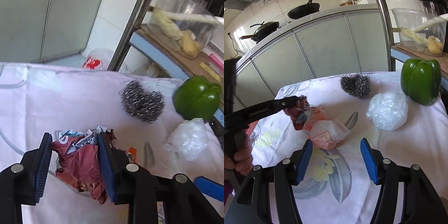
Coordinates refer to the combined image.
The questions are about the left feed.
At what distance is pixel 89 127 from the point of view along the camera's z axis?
206mm

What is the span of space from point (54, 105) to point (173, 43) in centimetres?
41.0

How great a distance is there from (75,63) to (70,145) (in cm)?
102.4

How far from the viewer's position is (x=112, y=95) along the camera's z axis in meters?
0.251

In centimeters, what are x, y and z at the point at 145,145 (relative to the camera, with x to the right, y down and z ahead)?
(4.9, 4.7, 22.9)

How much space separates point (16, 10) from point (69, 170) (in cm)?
72.4

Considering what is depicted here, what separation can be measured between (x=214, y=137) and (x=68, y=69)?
1.042 ft

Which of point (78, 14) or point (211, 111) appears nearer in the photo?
point (211, 111)

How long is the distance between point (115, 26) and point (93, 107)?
85.3cm

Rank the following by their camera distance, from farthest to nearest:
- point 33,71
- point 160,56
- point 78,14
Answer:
point 78,14, point 160,56, point 33,71

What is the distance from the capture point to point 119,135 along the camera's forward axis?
219mm

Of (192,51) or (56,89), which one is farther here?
(192,51)

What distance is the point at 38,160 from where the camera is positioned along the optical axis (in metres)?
0.081

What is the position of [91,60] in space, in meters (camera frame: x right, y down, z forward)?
(-0.105, -0.284, 0.879)

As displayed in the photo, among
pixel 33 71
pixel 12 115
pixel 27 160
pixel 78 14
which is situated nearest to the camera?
pixel 27 160

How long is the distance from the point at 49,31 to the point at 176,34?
64.8 cm

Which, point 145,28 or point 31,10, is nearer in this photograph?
point 145,28

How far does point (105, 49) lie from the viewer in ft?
3.288

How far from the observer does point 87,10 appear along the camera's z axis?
849 millimetres

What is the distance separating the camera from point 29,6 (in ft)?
1.809

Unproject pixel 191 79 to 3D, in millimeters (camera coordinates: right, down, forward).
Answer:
(150, -55, 279)

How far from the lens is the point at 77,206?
0.471ft

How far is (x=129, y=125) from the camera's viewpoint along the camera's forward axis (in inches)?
9.36
